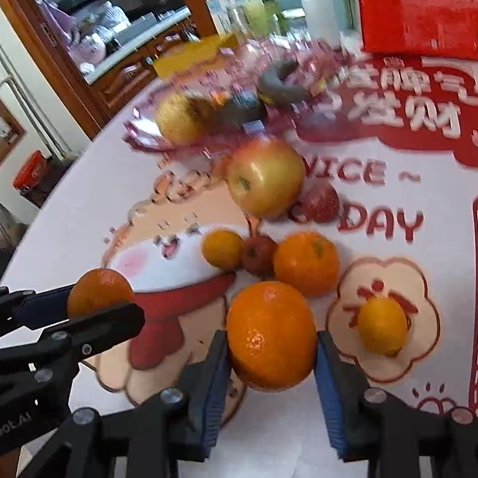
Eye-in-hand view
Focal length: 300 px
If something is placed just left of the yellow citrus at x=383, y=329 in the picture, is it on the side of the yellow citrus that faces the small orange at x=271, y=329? yes
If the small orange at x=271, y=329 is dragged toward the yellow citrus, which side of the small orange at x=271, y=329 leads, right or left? right
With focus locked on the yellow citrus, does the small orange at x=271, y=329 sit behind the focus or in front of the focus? in front of the focus
